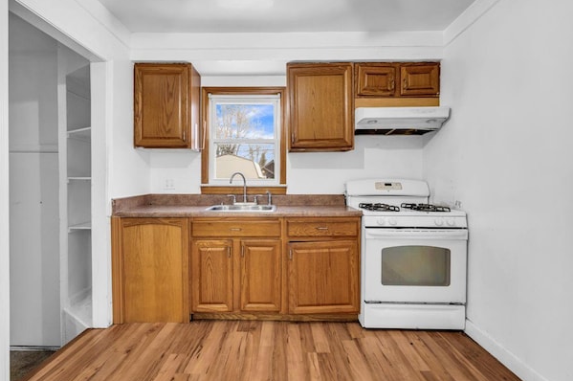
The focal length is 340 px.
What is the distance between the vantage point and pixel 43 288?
3.12 meters

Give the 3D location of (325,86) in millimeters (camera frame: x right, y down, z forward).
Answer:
(349, -926, 3063)

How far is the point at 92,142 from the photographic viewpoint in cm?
265

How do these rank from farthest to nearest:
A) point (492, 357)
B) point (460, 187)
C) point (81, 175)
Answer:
1. point (81, 175)
2. point (460, 187)
3. point (492, 357)

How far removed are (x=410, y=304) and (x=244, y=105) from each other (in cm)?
240

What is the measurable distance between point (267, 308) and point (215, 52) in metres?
2.24

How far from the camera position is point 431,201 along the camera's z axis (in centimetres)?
323

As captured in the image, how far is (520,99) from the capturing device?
80.8 inches

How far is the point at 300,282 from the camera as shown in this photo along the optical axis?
9.10 ft

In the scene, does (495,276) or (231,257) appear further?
(231,257)

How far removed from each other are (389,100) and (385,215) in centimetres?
109

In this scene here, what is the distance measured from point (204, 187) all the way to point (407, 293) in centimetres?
209

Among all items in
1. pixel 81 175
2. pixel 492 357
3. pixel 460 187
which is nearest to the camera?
pixel 492 357

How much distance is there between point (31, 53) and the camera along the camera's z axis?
3113mm

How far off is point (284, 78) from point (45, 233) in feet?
8.81

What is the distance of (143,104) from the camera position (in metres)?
3.04

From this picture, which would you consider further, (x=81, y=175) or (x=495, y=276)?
(x=81, y=175)

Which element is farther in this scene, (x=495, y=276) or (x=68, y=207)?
(x=68, y=207)

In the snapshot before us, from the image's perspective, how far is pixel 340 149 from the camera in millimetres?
3158

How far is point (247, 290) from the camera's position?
109 inches

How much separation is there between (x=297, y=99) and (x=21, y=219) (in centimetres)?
275

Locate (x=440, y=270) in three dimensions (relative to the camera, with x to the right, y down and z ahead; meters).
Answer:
(1.19, 0.62, 2.67)

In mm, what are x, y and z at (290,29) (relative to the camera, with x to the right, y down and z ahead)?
(32, -1383, 2940)
